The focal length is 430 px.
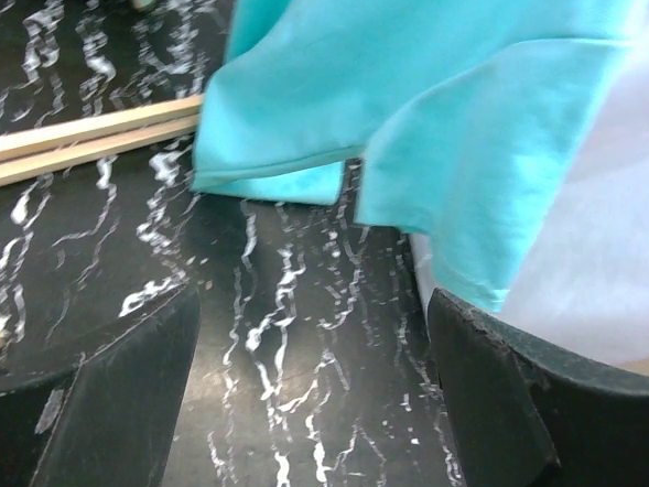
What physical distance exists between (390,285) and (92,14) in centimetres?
45.1

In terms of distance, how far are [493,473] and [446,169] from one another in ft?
0.571

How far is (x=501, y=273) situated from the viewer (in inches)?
8.52

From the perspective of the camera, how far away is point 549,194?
19.6 centimetres

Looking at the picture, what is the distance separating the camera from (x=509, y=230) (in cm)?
20.5

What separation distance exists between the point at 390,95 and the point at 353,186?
0.240m

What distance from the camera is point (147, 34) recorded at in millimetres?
493

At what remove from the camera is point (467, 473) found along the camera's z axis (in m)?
0.111

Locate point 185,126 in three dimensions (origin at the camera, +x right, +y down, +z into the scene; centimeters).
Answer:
(-14.1, -11.9, 43.4)

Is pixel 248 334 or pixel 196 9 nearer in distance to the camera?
pixel 248 334

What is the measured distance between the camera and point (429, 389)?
16.98 inches

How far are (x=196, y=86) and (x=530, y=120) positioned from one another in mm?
406

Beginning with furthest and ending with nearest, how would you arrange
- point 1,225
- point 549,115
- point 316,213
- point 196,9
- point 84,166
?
point 196,9
point 316,213
point 84,166
point 1,225
point 549,115

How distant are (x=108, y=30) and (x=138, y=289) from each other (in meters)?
0.311

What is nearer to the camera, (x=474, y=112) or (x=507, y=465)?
(x=507, y=465)

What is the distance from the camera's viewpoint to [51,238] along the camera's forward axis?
353 millimetres

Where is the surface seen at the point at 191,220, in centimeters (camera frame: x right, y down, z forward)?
(-12.8, -2.2, 41.1)

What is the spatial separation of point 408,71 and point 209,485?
1.055ft

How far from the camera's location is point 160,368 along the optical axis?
0.369 ft

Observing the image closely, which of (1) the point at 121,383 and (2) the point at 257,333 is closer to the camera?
(1) the point at 121,383

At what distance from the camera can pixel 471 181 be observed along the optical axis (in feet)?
0.692

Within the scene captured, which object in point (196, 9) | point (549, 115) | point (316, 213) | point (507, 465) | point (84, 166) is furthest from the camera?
point (196, 9)

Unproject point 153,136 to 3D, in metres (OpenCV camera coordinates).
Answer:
(-0.166, -0.104, 0.413)
